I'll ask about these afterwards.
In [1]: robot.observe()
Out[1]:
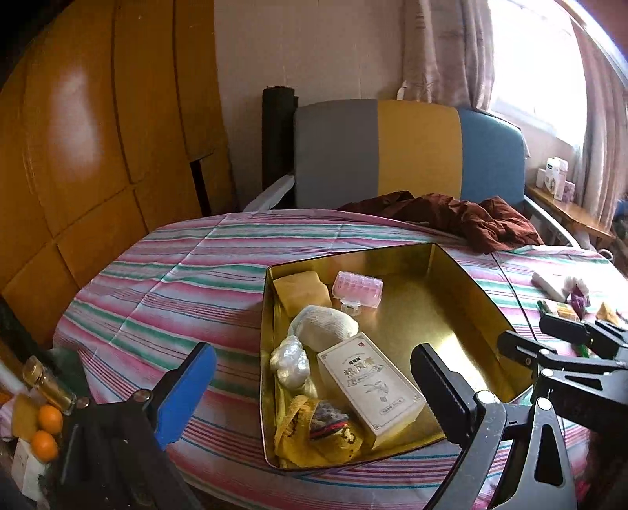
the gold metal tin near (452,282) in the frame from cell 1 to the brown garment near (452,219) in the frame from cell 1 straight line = 19.7 centimeters
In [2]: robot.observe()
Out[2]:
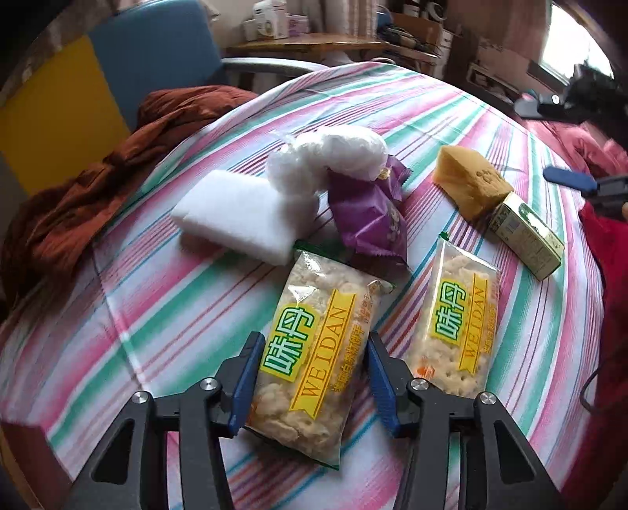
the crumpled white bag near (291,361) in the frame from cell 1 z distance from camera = 21.9 centimeters
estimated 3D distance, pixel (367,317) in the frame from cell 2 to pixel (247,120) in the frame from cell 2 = 26.2 centimeters
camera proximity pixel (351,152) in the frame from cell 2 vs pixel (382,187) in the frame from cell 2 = pixel (351,152) in the frame from cell 2
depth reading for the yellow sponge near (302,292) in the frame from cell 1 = 31.5 centimeters
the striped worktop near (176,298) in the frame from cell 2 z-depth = 13.4 centimeters
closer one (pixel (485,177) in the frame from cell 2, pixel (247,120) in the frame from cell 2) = pixel (485,177) in the frame from cell 2
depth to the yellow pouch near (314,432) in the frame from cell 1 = 15.2 centimeters
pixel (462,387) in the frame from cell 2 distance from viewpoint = 8.9 centimeters
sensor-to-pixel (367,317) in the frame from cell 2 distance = 10.9 centimeters
